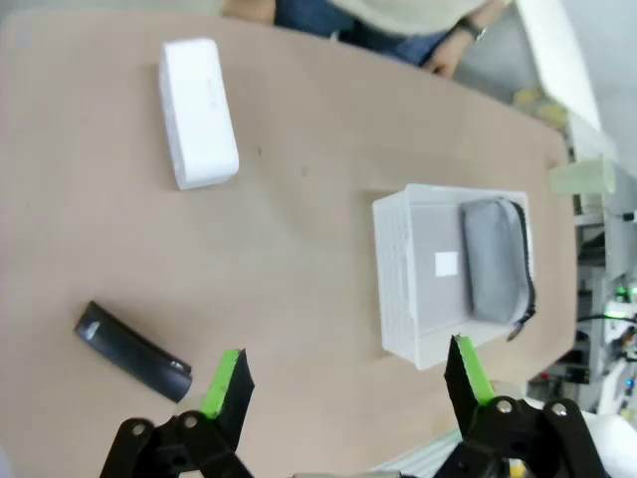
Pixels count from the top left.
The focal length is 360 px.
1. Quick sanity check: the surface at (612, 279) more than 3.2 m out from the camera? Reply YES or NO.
NO
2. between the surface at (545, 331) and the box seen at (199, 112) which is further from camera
the surface at (545, 331)
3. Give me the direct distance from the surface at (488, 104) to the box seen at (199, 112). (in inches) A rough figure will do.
23 in
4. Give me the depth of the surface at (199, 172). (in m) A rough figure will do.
0.28 m
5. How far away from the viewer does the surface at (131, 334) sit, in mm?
282 mm
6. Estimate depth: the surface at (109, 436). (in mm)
287 mm
